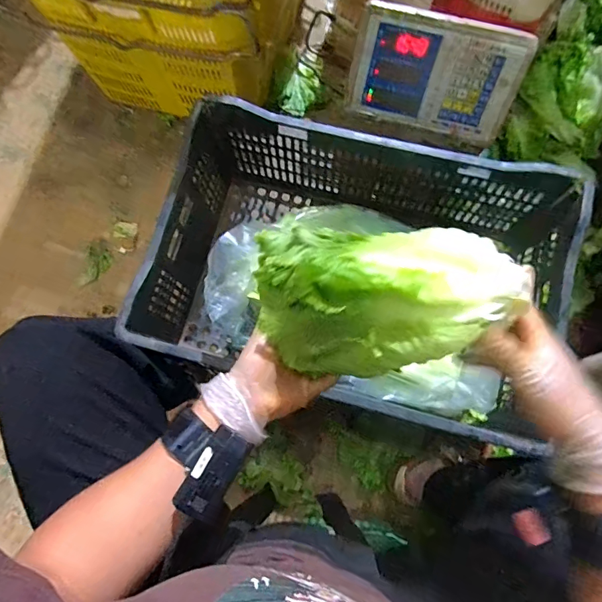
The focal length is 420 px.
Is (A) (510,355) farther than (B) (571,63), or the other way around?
(B) (571,63)

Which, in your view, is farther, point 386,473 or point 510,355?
point 386,473

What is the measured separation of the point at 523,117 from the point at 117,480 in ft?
3.18

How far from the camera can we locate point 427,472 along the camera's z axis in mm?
717

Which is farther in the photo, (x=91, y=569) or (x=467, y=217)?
(x=467, y=217)

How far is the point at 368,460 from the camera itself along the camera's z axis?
2.628ft

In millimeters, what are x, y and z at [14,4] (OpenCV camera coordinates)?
(-755, -779, 1093)

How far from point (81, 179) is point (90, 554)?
36.24 inches

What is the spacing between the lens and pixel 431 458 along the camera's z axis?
0.73 meters

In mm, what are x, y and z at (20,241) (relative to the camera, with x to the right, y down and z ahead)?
(-656, -139, 973)

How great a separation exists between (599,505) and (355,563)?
0.650ft

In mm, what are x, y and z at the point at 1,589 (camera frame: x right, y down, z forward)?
(-180, 174, 250)

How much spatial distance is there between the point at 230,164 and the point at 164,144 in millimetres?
222

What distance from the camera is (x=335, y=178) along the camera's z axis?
750 millimetres

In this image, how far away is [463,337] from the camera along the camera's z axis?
29.1 cm

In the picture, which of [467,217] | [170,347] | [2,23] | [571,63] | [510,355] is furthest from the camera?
[2,23]

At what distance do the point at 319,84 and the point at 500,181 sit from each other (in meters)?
0.56

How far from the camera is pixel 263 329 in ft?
1.21

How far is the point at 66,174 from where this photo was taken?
3.309 ft

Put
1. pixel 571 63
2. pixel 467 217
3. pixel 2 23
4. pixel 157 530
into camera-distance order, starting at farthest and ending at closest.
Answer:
pixel 2 23 → pixel 571 63 → pixel 467 217 → pixel 157 530

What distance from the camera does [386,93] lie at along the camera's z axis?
63.4 centimetres

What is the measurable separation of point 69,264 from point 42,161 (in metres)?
0.27

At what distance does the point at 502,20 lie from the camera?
736 mm
